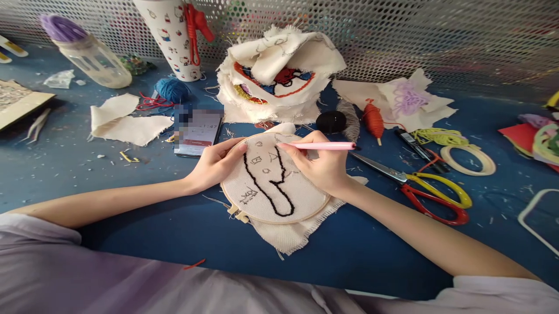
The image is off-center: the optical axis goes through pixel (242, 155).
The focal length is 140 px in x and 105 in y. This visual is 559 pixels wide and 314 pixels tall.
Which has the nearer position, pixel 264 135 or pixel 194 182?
pixel 194 182

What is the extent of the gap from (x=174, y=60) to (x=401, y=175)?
0.576 m

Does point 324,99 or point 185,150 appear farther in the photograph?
point 324,99

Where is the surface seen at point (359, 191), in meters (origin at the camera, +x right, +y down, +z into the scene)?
(0.172, 0.070, 0.203)

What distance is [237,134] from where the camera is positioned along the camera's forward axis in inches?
12.03

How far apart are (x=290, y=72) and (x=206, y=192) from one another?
0.365 meters

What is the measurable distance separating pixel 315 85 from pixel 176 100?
0.304 m

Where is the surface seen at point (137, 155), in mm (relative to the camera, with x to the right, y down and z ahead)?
(-209, -1, 278)

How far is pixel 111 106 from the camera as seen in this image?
330mm

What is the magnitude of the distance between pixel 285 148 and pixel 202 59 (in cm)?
45.2

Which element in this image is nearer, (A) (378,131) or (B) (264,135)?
(B) (264,135)

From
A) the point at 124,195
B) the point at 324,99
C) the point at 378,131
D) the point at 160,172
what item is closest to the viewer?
the point at 124,195

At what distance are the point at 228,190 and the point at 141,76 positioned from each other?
0.490m

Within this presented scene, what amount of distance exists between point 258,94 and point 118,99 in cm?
34.8

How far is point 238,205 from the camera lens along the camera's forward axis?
212mm

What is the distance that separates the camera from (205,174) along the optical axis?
20.0cm

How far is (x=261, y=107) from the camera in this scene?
0.924 ft

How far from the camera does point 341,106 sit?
12.85 inches

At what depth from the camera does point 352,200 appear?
20.8 centimetres

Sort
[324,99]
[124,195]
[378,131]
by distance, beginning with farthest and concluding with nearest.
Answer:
[324,99] → [378,131] → [124,195]

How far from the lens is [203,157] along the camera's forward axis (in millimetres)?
210

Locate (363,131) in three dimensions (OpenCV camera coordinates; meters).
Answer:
(0.281, -0.075, 0.319)

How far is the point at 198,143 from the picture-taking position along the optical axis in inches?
11.13
